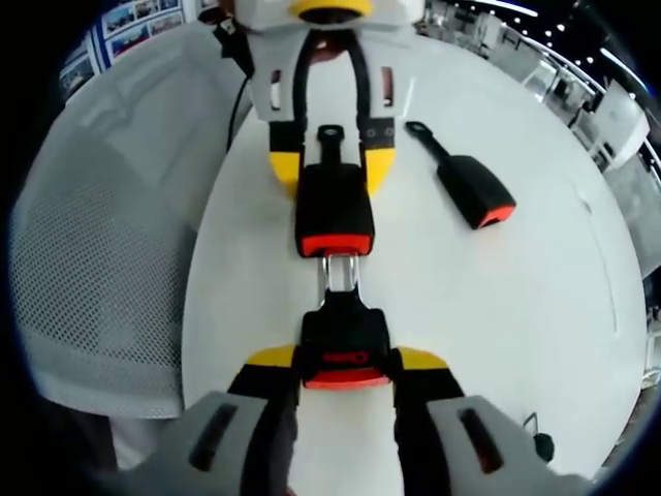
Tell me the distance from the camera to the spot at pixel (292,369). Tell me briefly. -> Close to 81mm.
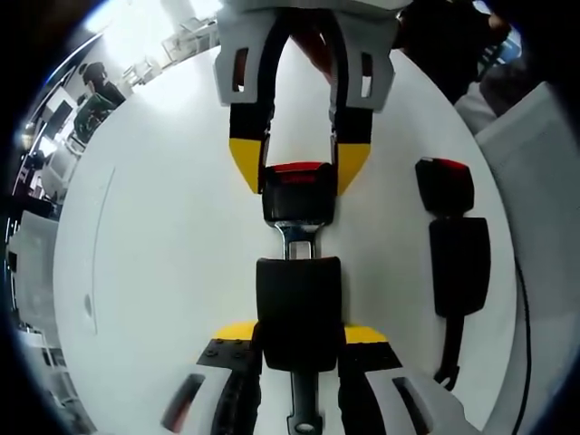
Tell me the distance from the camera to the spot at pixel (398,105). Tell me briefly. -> Close to 170mm.
